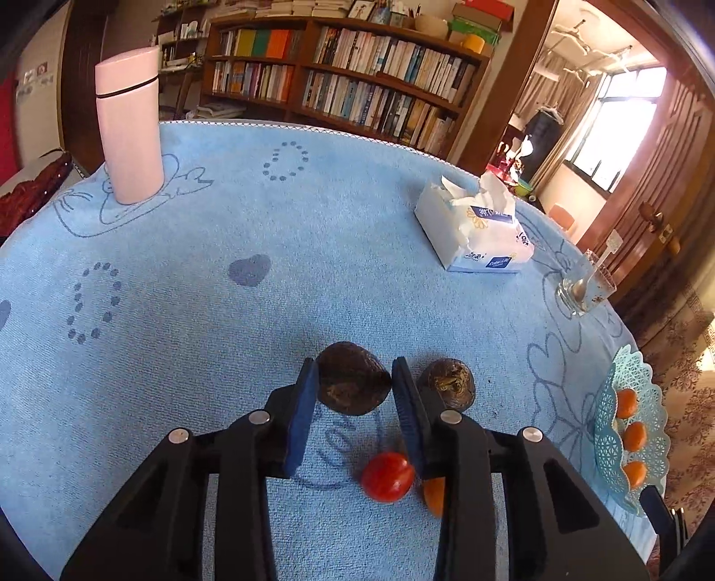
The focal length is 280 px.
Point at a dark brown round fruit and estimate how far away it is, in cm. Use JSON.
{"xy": [356, 382], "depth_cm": 11.8}
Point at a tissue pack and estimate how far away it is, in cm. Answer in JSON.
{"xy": [473, 237], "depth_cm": 23.7}
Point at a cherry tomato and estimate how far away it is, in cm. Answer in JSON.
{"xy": [388, 477], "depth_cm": 11.5}
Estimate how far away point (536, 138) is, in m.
3.088
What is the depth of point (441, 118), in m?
0.938
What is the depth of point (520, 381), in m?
0.199
